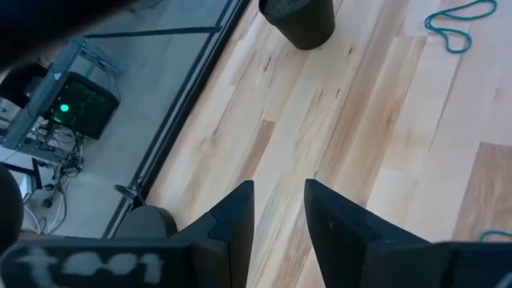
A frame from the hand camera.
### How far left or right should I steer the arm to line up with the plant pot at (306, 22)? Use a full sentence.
The horizontal offset in the image from the tool tip to the plant pot at (306, 22) is 64 mm to the right.

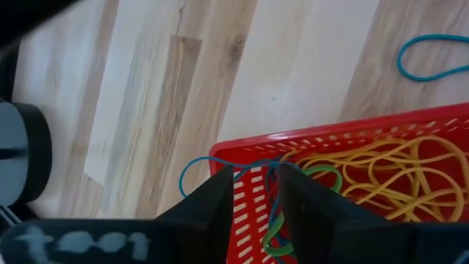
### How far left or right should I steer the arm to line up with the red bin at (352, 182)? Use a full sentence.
The horizontal offset in the image from the tool tip to the red bin at (352, 182) is 62 mm to the right.

